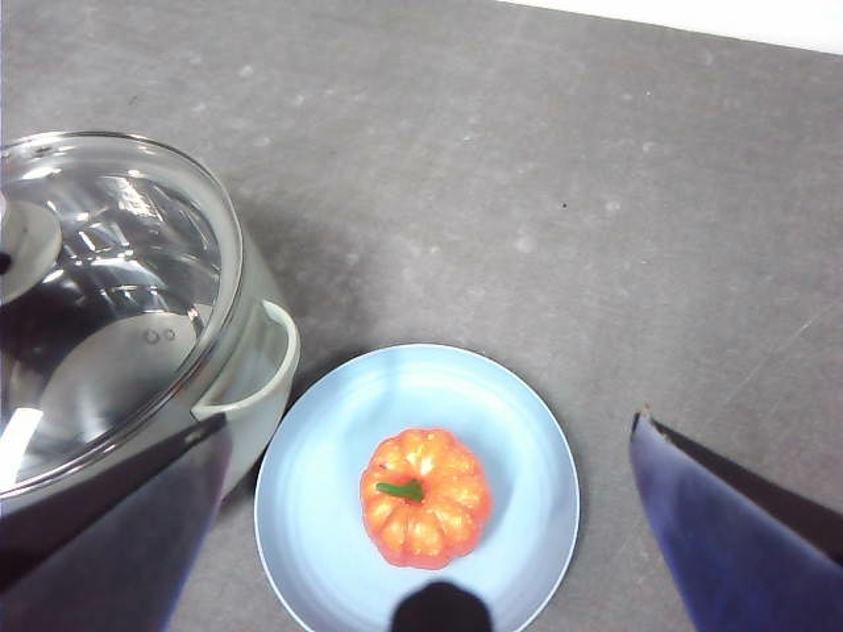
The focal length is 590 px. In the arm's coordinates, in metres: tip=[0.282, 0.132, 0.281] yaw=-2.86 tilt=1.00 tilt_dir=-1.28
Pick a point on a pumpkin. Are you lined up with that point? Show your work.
Pumpkin: at (424, 498)
Spot straight below the gripper: (432, 627)
Error right in the image: about -0.004 m
Error up in the image: about 0.055 m
Image right, in the arm's axes = (cos(yaw), sin(yaw)) = (cos(-2.86), sin(-2.86)) = (-0.961, -0.278)
Image up, in the arm's axes = (-sin(yaw), cos(yaw)) = (0.278, -0.961)
Move = error right * image right + error up * image up = -0.004 * (-0.961, -0.278) + 0.055 * (0.278, -0.961) = (0.019, -0.052) m
Target = tip + move = (0.282, 0.132) + (0.019, -0.052) = (0.301, 0.080) m
Distance to move = sqrt(0.019^2 + (-0.052)^2) = 0.055 m
Lined up (within 0.02 m)? 0.055 >= 0.02, so no
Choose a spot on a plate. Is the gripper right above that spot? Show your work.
Plate: at (527, 460)
Spot straight below the gripper: (432, 627)
Error right in the image: about 0.063 m
Error up in the image: about 0.096 m
Image right, in the arm's axes = (cos(yaw), sin(yaw)) = (cos(-2.86), sin(-2.86)) = (-0.961, -0.278)
Image up, in the arm's axes = (-sin(yaw), cos(yaw)) = (0.278, -0.961)
Move = error right * image right + error up * image up = 0.063 * (-0.961, -0.278) + 0.096 * (0.278, -0.961) = (-0.034, -0.110) m
Target = tip + move = (0.282, 0.132) + (-0.034, -0.110) = (0.248, 0.022) m
Distance to move = sqrt((-0.034)^2 + (-0.110)^2) = 0.115 m
Lined up (within 0.02 m)? 0.115 >= 0.02, so no
